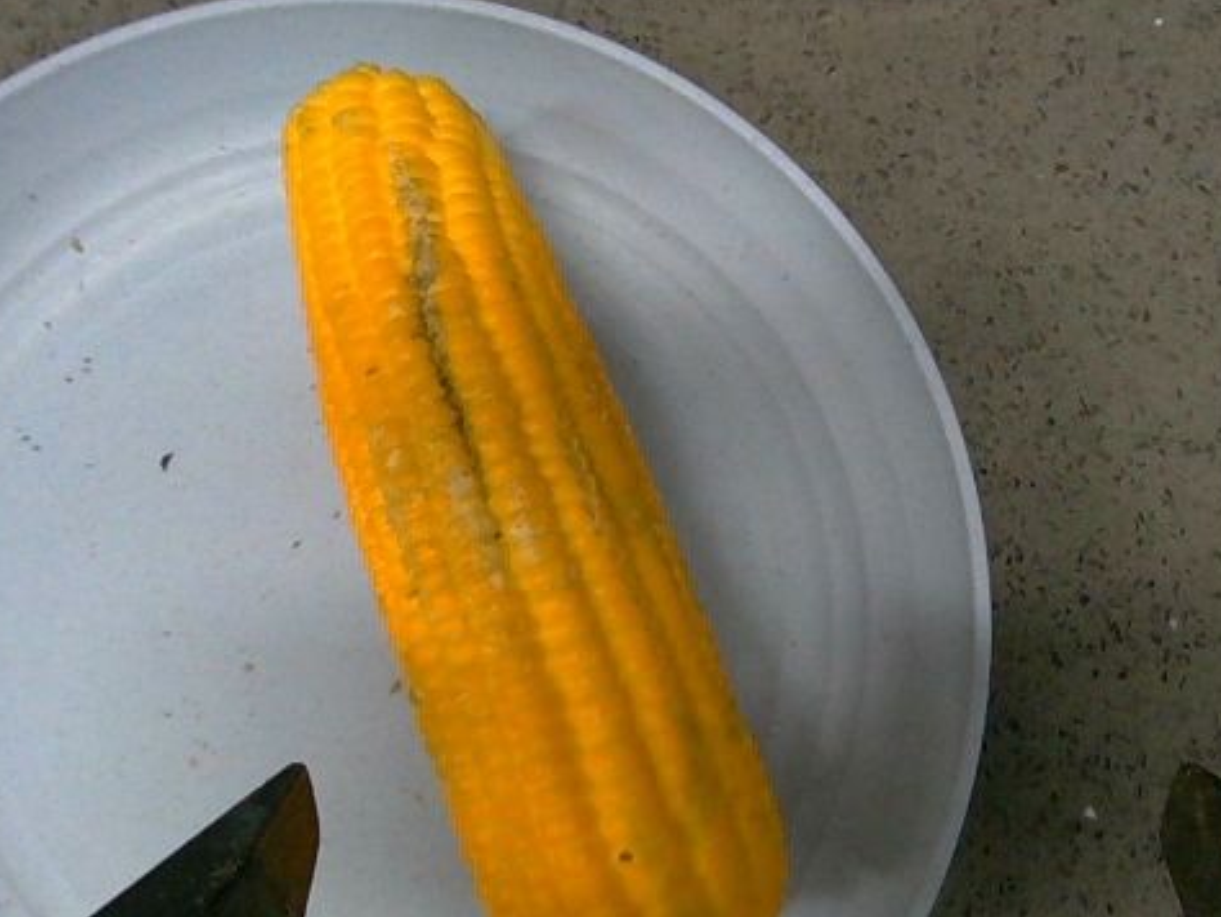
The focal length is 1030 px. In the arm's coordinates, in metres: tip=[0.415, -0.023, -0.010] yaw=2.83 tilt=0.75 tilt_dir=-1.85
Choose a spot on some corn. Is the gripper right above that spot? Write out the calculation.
Corn: at (521, 524)
Where the gripper would land: (702, 793)
Gap right in the image ≈ -0.026 m
Gap up in the image ≈ 0.037 m
Image right, in the arm's axes = (cos(yaw), sin(yaw)) = (cos(2.83), sin(2.83)) = (-0.952, 0.307)
Image up, in the arm's axes = (-sin(yaw), cos(yaw)) = (-0.307, -0.952)
Move = gap right * image right + gap up * image up = -0.026 * (-0.952, 0.307) + 0.037 * (-0.307, -0.952) = (0.013, -0.043) m
Goal = tip + move = (0.415, -0.023) + (0.013, -0.043) = (0.428, -0.066) m
Length of the move = sqrt(0.013^2 + (-0.043)^2) = 0.045 m
Lined up (within 0.02 m)? 0.045 >= 0.02, so no
